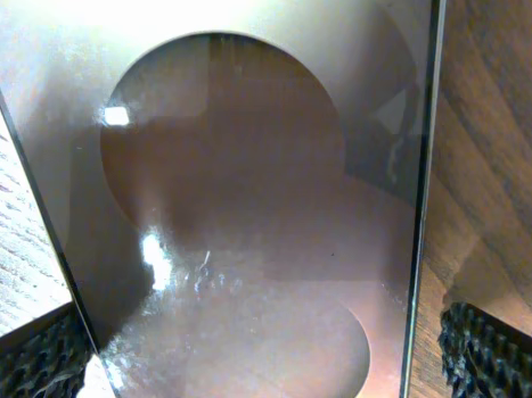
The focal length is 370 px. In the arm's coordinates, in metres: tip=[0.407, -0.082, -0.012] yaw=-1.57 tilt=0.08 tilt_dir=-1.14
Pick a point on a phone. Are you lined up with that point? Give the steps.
Phone: pixel (217, 112)
Spot straight below the gripper: (265, 324)
Offset right in the picture ≈ -0.009 m
Offset up in the picture ≈ 0.055 m
Picture right, in the arm's axes = (cos(yaw), sin(yaw)) = (cos(-1.57), sin(-1.57)) = (0.001, -1.000)
Picture up, in the arm's axes = (-sin(yaw), cos(yaw)) = (1.000, 0.001)
Move = offset right · picture right + offset up · picture up = -0.009 · (0.001, -1.000) + 0.055 · (1.000, 0.001) = (0.055, 0.009) m
Goal = tip + move = (0.407, -0.082) + (0.055, 0.009) = (0.462, -0.073) m
Distance to move = √(0.055² + 0.009²) = 0.056 m
Lined up (within 0.02 m)? 0.056 ≥ 0.02, so no
